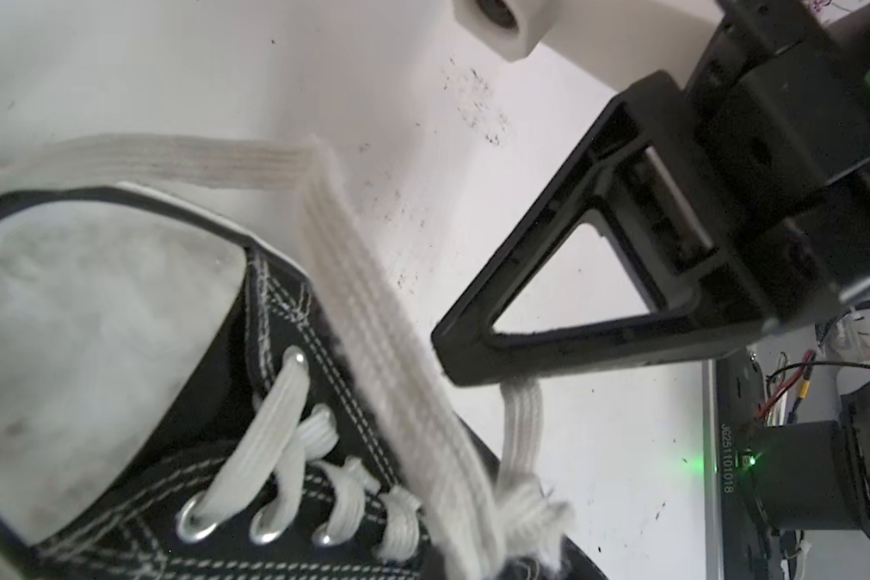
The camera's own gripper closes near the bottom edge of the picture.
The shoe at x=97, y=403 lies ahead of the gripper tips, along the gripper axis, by 2.0 centimeters.
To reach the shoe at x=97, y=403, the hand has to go left.
